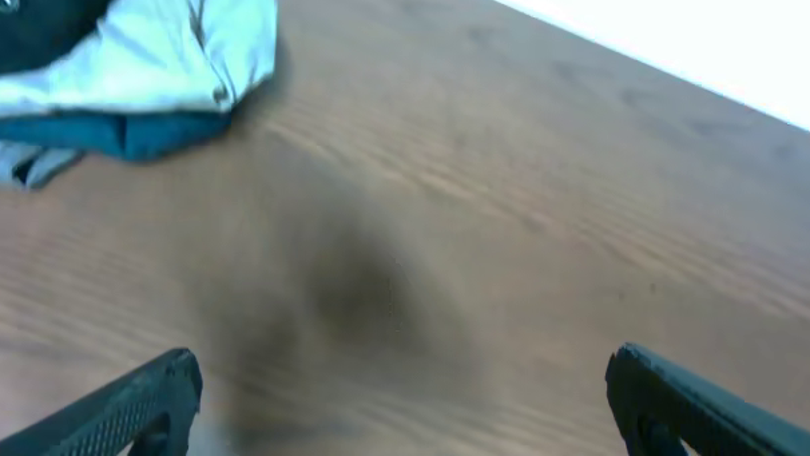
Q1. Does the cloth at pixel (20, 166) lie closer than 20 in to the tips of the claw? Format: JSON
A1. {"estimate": true}

